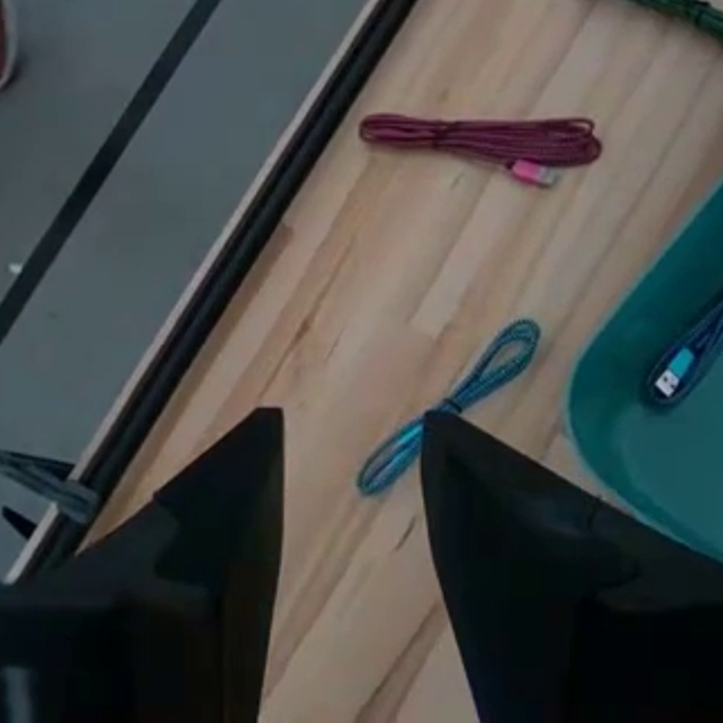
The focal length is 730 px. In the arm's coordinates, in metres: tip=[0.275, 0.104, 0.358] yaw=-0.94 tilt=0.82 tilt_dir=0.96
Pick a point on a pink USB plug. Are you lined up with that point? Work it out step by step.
Pink USB plug: at (525, 170)
Where the gripper would land if lowered straight down: (529, 593)
Error right in the picture ≈ 0.035 m
Error up in the picture ≈ 0.274 m
Picture right, in the arm's axes = (cos(yaw), sin(yaw)) = (cos(-0.94), sin(-0.94)) = (0.590, -0.808)
Picture up, in the arm's axes = (-sin(yaw), cos(yaw)) = (0.808, 0.590)
Move = error right × picture right + error up × picture up = 0.035 × (0.590, -0.808) + 0.274 × (0.808, 0.590) = (0.242, 0.133) m
Target = tip + move = (0.275, 0.104) + (0.242, 0.133) = (0.517, 0.237) m
Distance to move = √(0.242² + 0.133²) = 0.276 m
Lined up (within 0.02 m)? 0.276 ≥ 0.02, so no
